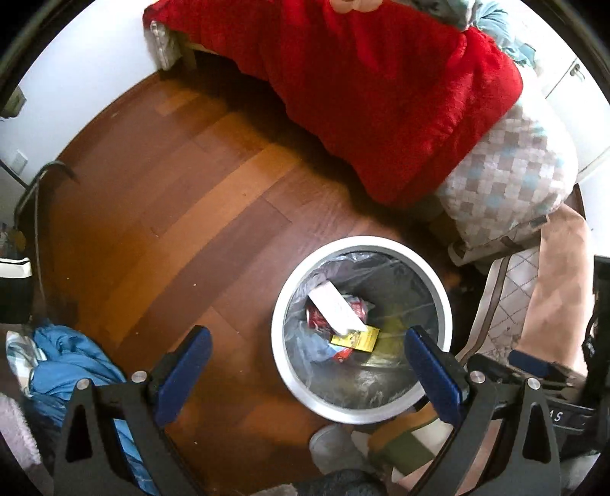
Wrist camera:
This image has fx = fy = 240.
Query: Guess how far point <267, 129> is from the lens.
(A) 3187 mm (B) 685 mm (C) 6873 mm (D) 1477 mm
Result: (B) 685 mm
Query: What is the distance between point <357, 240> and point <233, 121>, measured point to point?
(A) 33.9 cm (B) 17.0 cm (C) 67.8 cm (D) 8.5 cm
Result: (C) 67.8 cm
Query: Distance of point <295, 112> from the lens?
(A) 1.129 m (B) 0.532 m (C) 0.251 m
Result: (B) 0.532 m
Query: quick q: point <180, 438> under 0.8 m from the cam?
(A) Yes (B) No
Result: (A) Yes
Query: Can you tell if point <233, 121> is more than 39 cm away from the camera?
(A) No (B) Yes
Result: (B) Yes
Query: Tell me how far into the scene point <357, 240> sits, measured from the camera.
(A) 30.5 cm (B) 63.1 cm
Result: (A) 30.5 cm
